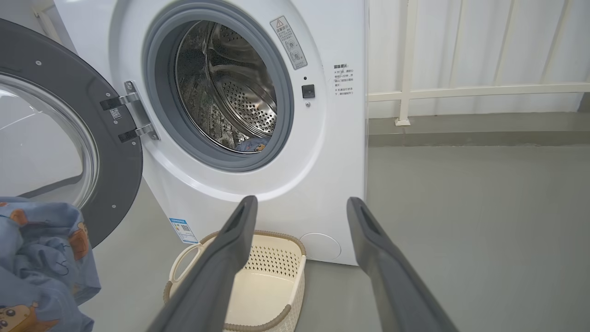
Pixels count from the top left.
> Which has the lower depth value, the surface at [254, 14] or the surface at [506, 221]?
the surface at [254, 14]
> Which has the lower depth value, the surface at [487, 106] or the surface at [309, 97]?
the surface at [309, 97]
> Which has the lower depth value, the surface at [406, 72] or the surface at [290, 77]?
the surface at [290, 77]
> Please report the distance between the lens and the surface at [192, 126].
approximately 0.532 meters
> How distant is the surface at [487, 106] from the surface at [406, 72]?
approximately 0.501 meters
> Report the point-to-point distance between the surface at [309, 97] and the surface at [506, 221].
approximately 0.645 meters
